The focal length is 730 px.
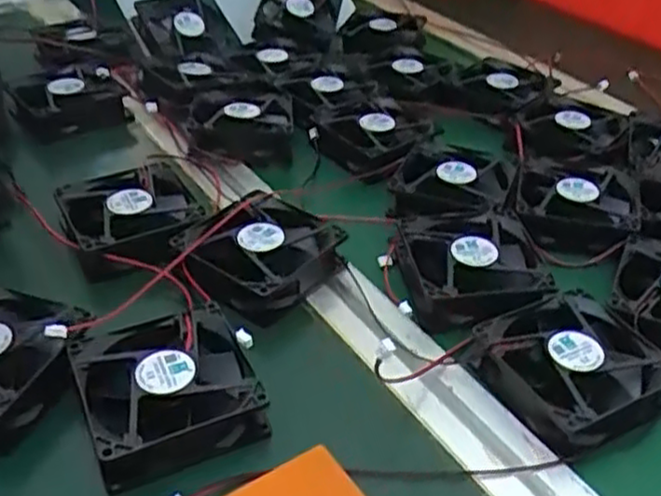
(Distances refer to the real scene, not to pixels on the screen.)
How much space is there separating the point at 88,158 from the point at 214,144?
12.2cm

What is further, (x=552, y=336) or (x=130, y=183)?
(x=130, y=183)

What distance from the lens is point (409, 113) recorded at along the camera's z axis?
635 millimetres

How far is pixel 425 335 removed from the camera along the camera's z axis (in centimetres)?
41.9

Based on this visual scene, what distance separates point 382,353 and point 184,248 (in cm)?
17.4

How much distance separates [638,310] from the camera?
0.407 metres

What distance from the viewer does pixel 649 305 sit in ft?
1.350

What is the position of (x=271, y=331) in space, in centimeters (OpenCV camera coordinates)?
(-3.4, 4.8, 42.2)

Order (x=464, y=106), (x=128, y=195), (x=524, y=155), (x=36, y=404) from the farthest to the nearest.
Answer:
(x=464, y=106)
(x=524, y=155)
(x=128, y=195)
(x=36, y=404)

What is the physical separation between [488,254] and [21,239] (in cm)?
28.9

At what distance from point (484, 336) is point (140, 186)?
247mm

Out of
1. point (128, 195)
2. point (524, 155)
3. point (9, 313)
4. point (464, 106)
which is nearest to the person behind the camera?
point (9, 313)

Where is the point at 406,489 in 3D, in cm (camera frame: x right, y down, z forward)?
(3.5, 11.1, 33.4)

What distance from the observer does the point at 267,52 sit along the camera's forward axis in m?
0.687

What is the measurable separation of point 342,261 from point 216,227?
0.081 metres

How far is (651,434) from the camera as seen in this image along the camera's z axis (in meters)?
0.376

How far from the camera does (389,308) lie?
0.432 m

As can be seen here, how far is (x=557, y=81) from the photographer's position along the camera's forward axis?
0.652 meters

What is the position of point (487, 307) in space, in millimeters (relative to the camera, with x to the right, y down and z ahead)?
(89, 34, 412)

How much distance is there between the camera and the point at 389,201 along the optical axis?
1.668 ft

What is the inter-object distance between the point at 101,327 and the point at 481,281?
21.3cm

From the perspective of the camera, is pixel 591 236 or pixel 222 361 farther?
pixel 591 236

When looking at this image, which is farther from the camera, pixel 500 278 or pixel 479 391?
pixel 500 278
